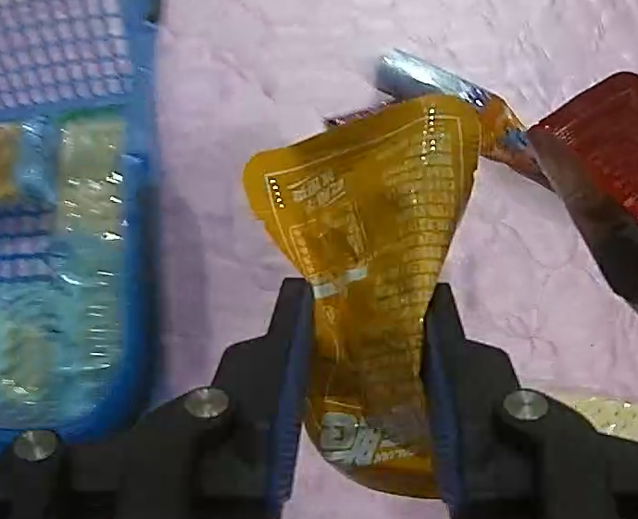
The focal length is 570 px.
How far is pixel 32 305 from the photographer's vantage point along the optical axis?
0.251m

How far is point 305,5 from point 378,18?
56 millimetres

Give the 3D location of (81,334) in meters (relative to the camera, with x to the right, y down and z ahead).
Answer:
(-0.089, 0.031, 0.201)

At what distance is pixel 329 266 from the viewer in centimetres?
12.1

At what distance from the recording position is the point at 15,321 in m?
0.246

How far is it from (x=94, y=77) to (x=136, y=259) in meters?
0.211

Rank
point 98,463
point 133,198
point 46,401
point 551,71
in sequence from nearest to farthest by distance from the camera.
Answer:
point 98,463
point 133,198
point 46,401
point 551,71

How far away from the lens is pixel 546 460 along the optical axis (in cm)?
6.9

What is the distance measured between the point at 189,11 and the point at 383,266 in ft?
1.127

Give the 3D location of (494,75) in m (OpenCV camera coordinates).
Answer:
(0.124, -0.127, 0.371)

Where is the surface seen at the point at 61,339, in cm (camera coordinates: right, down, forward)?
(-9.7, 3.4, 20.0)

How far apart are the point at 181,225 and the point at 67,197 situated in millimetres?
70

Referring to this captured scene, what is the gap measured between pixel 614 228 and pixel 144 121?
0.155 metres

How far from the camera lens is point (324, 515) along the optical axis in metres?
0.253

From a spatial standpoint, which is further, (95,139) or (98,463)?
(95,139)

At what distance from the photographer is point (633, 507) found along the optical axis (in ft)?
0.218

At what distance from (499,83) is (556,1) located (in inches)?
4.94

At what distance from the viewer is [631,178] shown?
0.128 metres

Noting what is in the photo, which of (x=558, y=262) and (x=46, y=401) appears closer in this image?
(x=46, y=401)

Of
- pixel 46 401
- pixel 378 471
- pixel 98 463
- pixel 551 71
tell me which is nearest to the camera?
pixel 98 463

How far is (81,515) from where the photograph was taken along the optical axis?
73 mm

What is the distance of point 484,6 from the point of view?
1.321 ft

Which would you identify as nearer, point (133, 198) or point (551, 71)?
point (133, 198)
